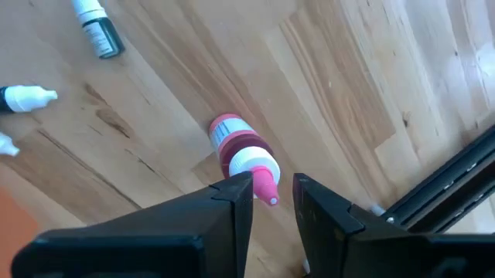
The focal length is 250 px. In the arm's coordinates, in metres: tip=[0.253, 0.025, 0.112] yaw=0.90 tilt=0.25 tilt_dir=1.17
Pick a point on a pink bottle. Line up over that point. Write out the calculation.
Pink bottle: pixel (236, 147)
Going straight down, the gripper lands at: (259, 158)
Offset right in the picture ≈ -0.010 m
Offset up in the picture ≈ 0.001 m
Picture right, in the arm's axes = (cos(yaw), sin(yaw)) = (cos(0.90), sin(0.90)) = (0.622, 0.783)
Picture up, in the arm's axes = (-sin(yaw), cos(yaw)) = (-0.783, 0.622)
Move = offset right × picture right + offset up × picture up = -0.010 × (0.622, 0.783) + 0.001 × (-0.783, 0.622) = (-0.007, -0.007) m
New position = tip + move = (0.253, 0.025) + (-0.007, -0.007) = (0.246, 0.018) m
Length of the move = √((-0.007)² + (-0.007)²) = 0.010 m
Lined up to begin with (within 0.02 m)? 0.010 < 0.02, so yes
